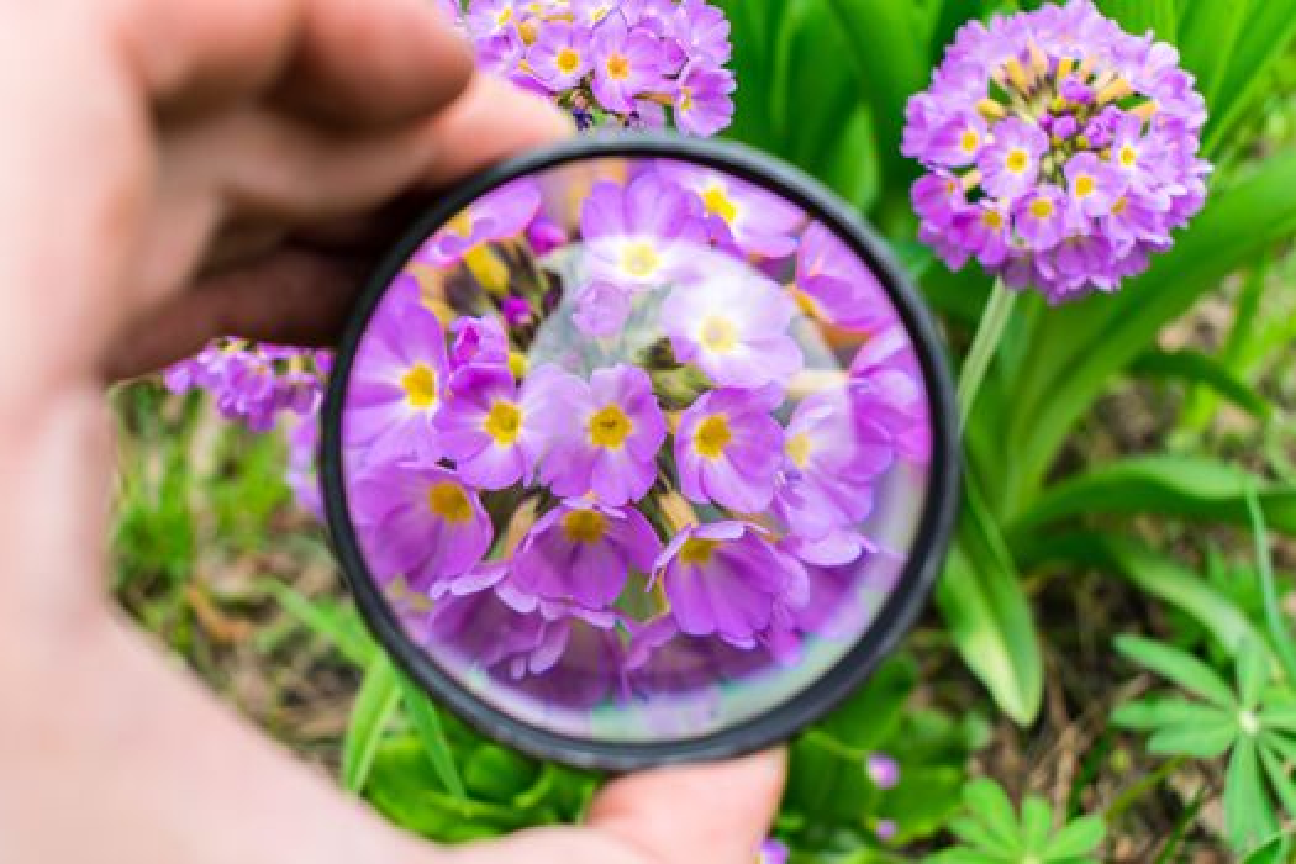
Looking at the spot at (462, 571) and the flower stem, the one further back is the flower stem.
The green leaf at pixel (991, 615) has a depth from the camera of 0.609 m.
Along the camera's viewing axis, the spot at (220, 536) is 0.720 m out.
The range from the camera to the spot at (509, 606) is 0.441 m.
